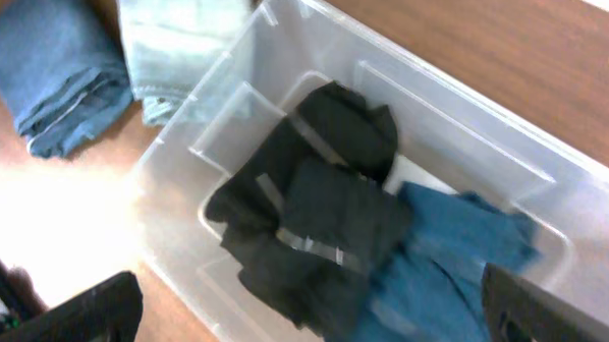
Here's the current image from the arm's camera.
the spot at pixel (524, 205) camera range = 34.2 centimeters
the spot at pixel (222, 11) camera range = 44.0 centimeters
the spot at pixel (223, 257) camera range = 37.8 centimeters
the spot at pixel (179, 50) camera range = 42.9 centimeters
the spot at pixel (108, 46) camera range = 45.1 centimeters
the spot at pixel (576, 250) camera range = 34.0 centimeters
